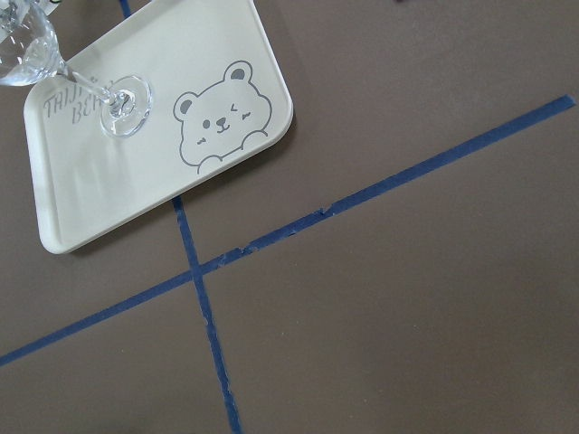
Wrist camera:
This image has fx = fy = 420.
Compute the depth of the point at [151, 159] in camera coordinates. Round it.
42 cm
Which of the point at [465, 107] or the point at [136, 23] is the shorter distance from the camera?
The point at [465, 107]
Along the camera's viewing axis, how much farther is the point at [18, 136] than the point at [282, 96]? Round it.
14 cm
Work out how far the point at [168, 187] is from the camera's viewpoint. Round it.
41 cm
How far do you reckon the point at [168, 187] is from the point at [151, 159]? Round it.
4 cm
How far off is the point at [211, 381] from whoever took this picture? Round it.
35 cm
